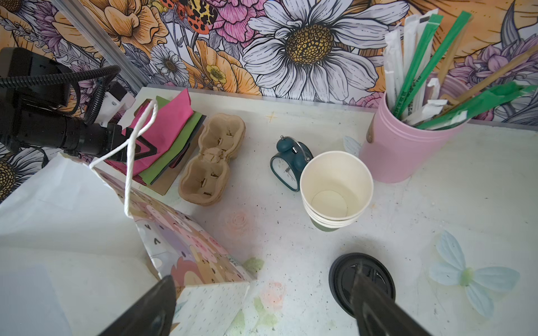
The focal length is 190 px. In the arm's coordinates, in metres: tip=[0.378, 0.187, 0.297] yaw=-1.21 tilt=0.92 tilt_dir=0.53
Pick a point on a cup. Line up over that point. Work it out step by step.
Cup: at (337, 182)
Spot straight below the gripper: (295, 275)
Gap right in the image ≈ 0.076 m
Gap up in the image ≈ 0.118 m
Image right, in the arm's axes = (cos(yaw), sin(yaw)) = (cos(-1.21), sin(-1.21)) = (0.353, -0.936)
Image up, in the arm's axes = (-sin(yaw), cos(yaw)) = (0.936, 0.353)
Move = gap right × image right + gap up × image up = 0.076 × (0.353, -0.936) + 0.118 × (0.936, 0.353) = (0.137, -0.029) m
Target = tip + move = (0.378, 0.187) + (0.137, -0.029) = (0.515, 0.158) m
Length of the move = √(0.137² + (-0.029)²) = 0.140 m
Lined up to begin with (within 0.02 m)? 0.140 ≥ 0.02, so no
